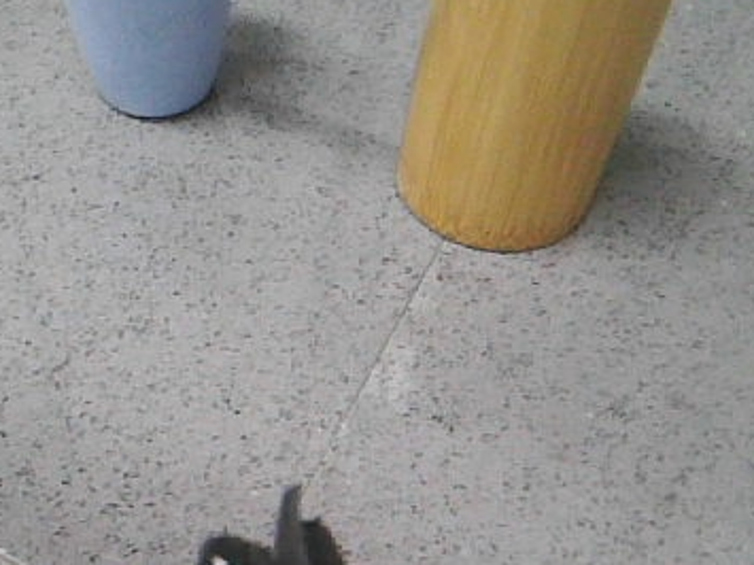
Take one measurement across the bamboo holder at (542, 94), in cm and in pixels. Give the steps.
True size ≈ 7.4 cm
Opposite edges: (429, 22), (646, 62)
Size in the image = √((646 - 429)² + (62 - 22)²) = 221 px
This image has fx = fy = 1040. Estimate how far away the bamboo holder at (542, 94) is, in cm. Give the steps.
Distance = focal length × true size / size in the image = 1040 × 7.4 / 221 = 34.8 cm
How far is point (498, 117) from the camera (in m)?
0.366
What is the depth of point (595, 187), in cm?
41.2
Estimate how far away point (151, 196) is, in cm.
43.4
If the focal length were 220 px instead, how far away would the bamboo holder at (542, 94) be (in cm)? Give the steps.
Distance = focal length × true size / size in the image = 220 × 7.4 / 221 = 7.4 cm
